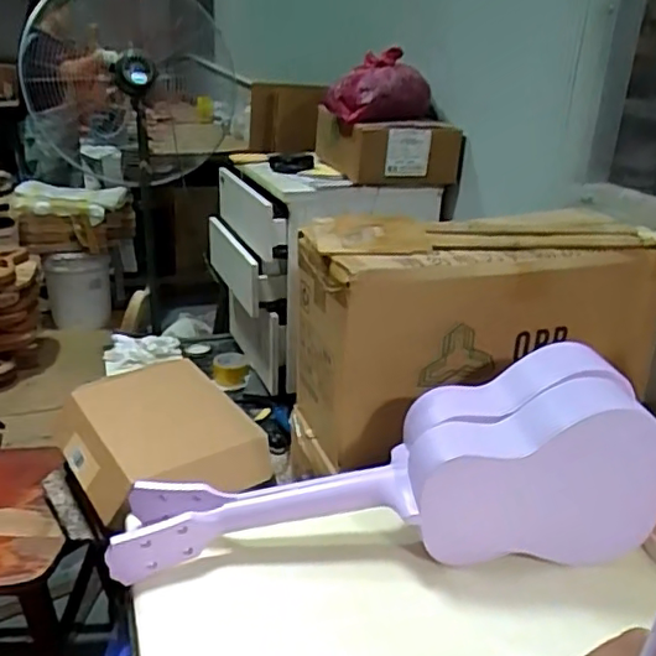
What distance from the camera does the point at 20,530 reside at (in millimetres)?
1302

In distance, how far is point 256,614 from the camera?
0.723 metres

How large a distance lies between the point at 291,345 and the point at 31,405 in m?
1.402

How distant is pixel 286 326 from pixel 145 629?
949mm

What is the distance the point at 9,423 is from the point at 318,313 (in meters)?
1.956

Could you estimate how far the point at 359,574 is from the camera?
757 millimetres

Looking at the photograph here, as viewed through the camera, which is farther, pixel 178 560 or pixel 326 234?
pixel 326 234

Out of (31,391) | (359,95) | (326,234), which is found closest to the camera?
(326,234)

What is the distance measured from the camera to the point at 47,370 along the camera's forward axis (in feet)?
9.074

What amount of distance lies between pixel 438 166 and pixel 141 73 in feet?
4.999

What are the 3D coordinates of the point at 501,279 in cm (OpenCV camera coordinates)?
(22.4, -6.3, 88.7)

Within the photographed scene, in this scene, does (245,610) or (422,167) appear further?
(422,167)

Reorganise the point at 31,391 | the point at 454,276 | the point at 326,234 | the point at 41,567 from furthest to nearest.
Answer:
the point at 31,391, the point at 41,567, the point at 326,234, the point at 454,276

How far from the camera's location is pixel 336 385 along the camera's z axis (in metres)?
0.909

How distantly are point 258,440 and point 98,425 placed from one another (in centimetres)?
39.1

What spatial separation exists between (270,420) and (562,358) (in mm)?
938

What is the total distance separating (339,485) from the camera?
0.779 m

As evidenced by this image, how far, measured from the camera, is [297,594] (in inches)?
29.10

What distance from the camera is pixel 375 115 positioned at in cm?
140.7

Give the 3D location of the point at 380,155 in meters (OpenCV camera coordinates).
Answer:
(0.111, -0.364, 1.451)

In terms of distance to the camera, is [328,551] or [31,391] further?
[31,391]

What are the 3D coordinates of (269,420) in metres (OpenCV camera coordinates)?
(-0.138, 0.216, 1.614)

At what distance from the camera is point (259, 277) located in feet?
5.098
